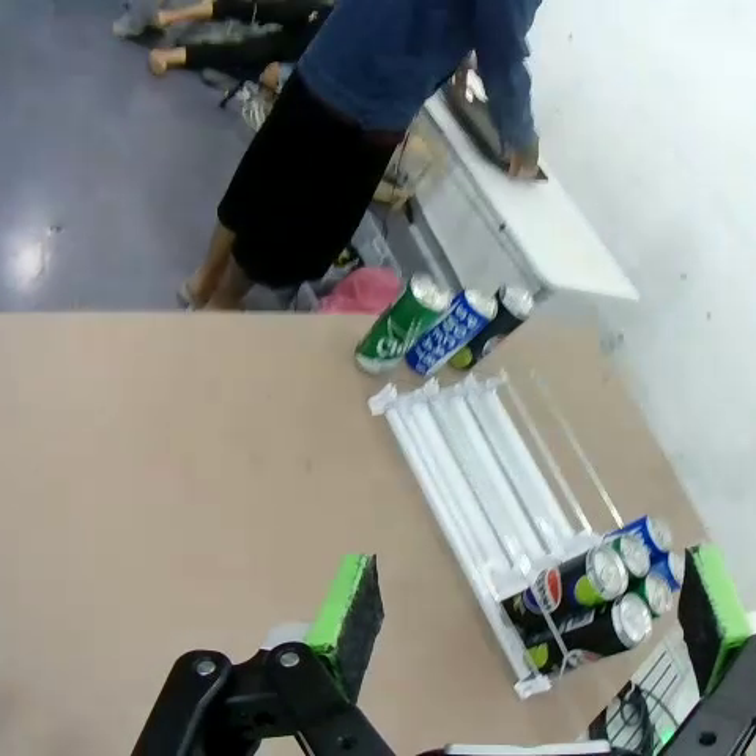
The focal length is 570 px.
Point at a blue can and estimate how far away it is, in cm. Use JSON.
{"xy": [470, 314], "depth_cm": 67.9}
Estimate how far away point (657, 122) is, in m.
1.977
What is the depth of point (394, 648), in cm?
50.1
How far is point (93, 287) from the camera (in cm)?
145.9
